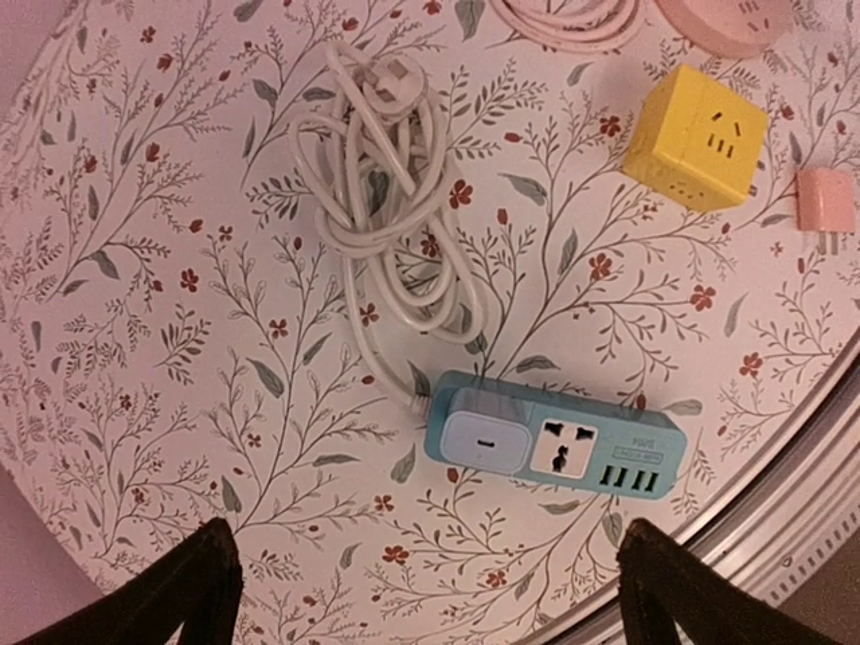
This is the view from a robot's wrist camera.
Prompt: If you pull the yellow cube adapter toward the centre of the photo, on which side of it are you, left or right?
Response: left

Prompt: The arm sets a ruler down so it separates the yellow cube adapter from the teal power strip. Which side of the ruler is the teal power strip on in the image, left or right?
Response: left

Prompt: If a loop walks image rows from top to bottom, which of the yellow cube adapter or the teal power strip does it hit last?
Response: the teal power strip

